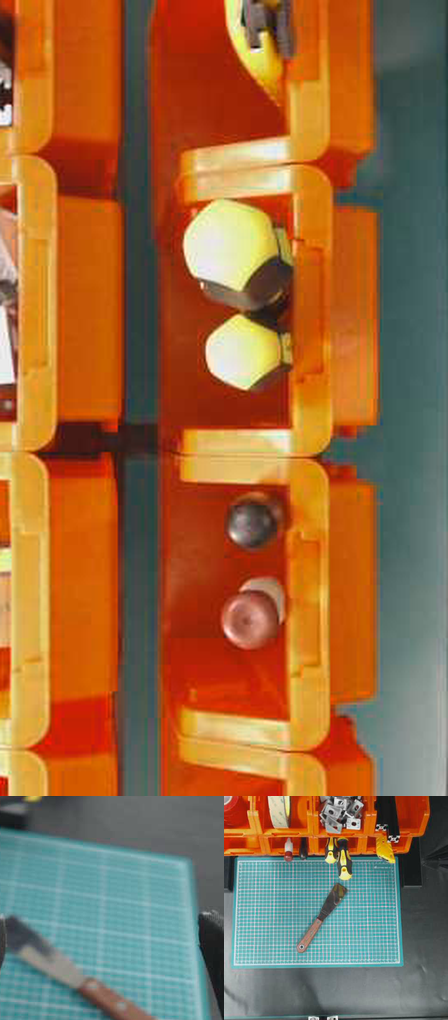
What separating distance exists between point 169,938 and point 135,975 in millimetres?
68

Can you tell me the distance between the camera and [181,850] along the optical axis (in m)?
0.712

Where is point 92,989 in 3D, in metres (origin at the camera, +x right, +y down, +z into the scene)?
(-0.018, 0.078, 0.517)

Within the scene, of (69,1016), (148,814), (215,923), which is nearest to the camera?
(215,923)

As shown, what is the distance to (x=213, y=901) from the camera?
0.656m

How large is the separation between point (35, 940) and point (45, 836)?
16.8cm

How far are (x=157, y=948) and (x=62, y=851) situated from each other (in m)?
0.172

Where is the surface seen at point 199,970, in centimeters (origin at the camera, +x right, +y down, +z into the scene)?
(9.2, 6.6, 57.1)

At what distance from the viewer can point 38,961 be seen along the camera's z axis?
21.06 inches

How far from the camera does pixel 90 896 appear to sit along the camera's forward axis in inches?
24.05

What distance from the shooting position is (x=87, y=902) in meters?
0.604

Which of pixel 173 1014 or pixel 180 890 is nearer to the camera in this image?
pixel 173 1014

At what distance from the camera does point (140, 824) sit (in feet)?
2.413

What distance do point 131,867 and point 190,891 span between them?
0.077m

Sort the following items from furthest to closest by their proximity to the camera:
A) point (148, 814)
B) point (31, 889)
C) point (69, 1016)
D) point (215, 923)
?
point (148, 814) → point (31, 889) → point (69, 1016) → point (215, 923)

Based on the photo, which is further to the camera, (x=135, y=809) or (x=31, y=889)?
(x=135, y=809)

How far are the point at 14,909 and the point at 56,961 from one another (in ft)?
0.264

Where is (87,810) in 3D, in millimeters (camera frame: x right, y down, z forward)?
(-33, -131, 732)

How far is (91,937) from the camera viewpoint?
22.45 inches

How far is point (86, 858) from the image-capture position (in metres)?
0.654

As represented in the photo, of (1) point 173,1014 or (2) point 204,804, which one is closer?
(1) point 173,1014

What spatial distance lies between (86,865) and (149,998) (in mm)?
191

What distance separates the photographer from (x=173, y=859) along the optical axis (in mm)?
689
